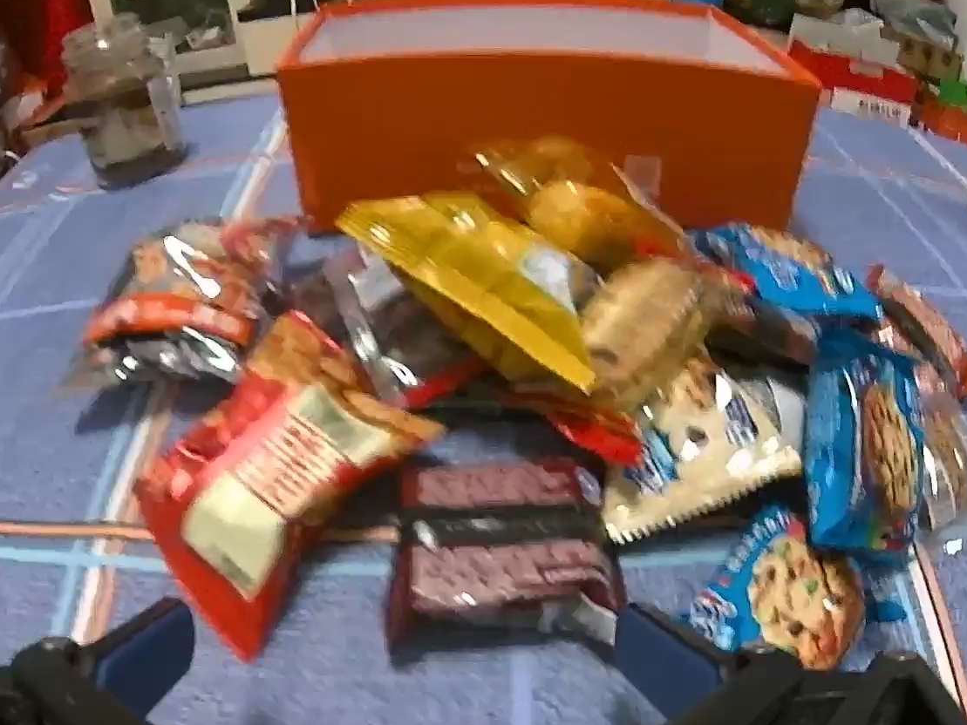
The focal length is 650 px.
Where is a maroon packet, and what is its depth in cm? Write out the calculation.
Position in the image: (503, 547)
Edge pixels: (396, 555), (608, 552)
Size in pixels = sqrt((608 - 396)**2 + (555 - 552)**2) = 212 px
Physical size ~ 6.3 cm
Depth = focal length * physical size / size in pixels = 650 * 6.3 / 212 = 19.3 cm
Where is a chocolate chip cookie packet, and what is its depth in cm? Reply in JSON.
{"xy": [861, 449], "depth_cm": 16.0}
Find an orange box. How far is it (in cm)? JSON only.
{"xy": [391, 87], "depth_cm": 26.2}
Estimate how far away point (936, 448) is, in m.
0.19
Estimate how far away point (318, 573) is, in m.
0.22
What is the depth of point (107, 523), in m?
0.24
